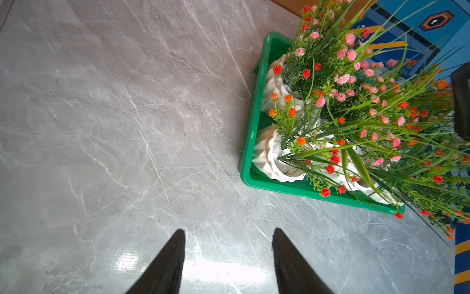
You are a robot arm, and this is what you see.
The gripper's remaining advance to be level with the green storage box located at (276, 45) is eleven inches.
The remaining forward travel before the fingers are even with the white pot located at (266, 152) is six inches.
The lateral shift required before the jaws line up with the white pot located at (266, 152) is two inches to the right.
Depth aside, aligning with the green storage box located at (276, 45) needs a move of three inches to the right and four inches up.
